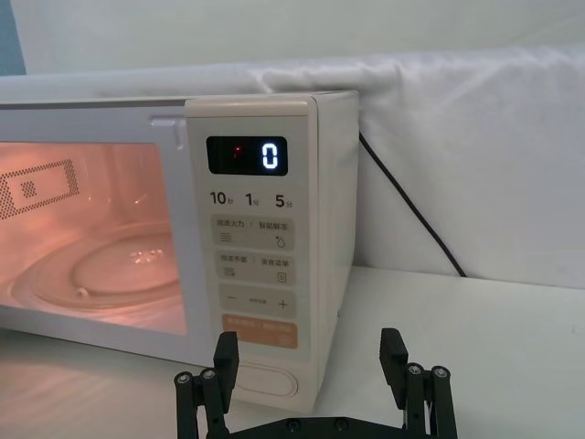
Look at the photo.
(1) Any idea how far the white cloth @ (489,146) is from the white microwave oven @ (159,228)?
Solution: roughly 48.9 cm
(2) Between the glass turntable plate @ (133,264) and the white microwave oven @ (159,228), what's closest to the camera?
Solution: That would be the glass turntable plate.
